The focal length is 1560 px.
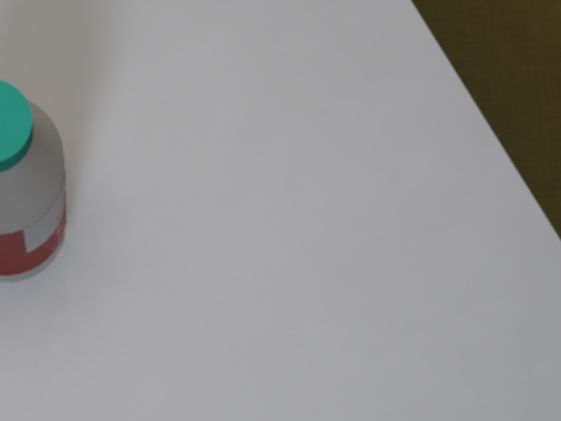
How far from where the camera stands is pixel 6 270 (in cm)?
63.2

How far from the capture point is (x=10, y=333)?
0.651 metres

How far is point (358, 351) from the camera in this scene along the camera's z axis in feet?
2.193

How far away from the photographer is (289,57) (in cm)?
69.7

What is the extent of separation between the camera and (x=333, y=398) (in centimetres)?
66.2

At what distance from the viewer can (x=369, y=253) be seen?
0.680 metres

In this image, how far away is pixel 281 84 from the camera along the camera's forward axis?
27.30 inches

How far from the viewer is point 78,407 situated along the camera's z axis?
25.50 inches
